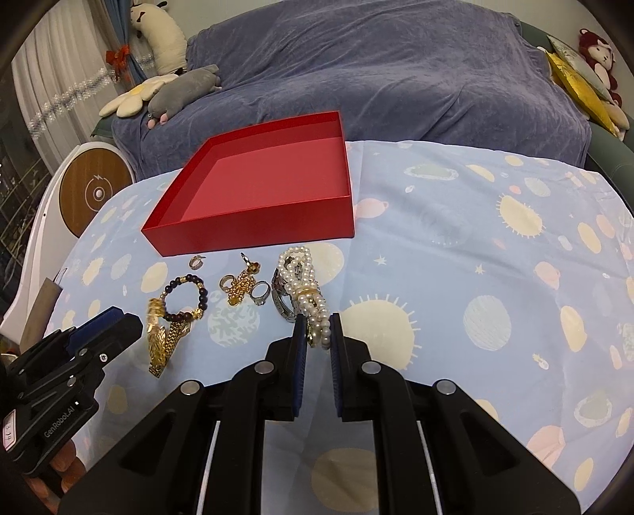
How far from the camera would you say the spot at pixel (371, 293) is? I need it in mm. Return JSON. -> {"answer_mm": 193}
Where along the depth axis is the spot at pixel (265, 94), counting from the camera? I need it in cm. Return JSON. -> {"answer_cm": 75.2}
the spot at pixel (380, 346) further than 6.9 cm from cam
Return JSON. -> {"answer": true}
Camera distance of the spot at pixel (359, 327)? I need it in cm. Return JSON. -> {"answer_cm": 17.7}
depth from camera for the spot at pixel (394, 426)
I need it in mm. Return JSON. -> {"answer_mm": 50}
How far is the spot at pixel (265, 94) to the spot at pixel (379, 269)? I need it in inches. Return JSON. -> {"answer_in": 33.9}
